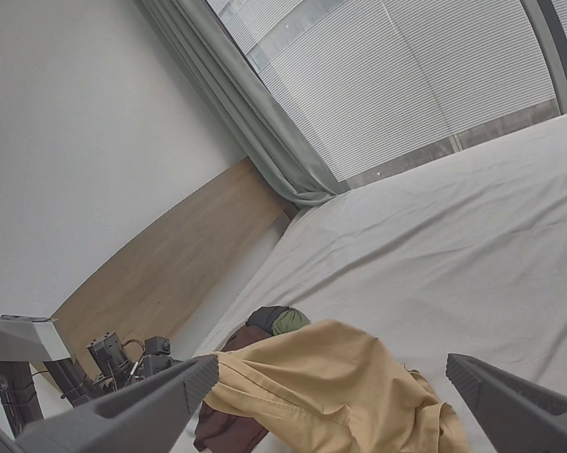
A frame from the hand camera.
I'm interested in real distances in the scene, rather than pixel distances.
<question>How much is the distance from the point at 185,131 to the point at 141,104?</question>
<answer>27.9 cm</answer>
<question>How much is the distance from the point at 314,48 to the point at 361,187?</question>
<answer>79.3 cm</answer>
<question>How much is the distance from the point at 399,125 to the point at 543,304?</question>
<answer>110.8 cm</answer>
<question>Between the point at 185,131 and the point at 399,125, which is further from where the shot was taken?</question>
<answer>the point at 185,131</answer>
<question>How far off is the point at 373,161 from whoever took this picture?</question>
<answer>130.9 cm</answer>
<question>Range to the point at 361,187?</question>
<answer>130.6 cm</answer>
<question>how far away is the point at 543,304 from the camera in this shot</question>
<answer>25.3 cm</answer>
